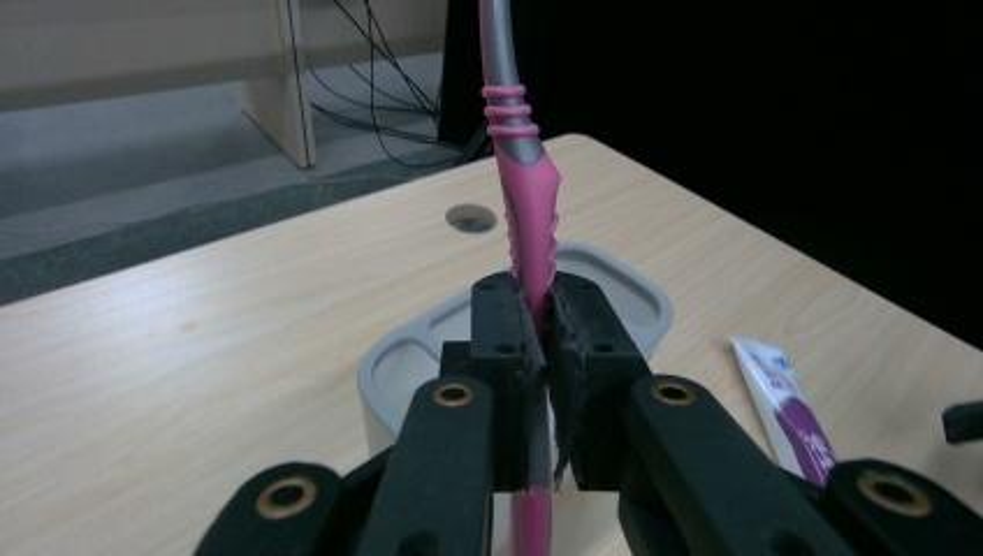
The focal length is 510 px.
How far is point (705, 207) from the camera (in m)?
0.550
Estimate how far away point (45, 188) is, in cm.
154.5
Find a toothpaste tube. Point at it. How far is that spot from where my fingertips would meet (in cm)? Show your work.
Where the fingertips would meet: at (534, 311), depth: about 11.4 cm
Toothpaste tube: at (796, 436), depth: about 30.8 cm
Forward = object depth - fingertip depth = 30.8 - 11.4 = 19.4 cm
Right of the fingertips: about 17.8 cm
Down from the fingertips: about 9.0 cm
Distance = sqrt(forward^2 + right^2 + down^2) = sqrt(19.4^2 + 17.8^2 + 9.0^2) = 27.8 cm
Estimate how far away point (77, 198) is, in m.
1.533
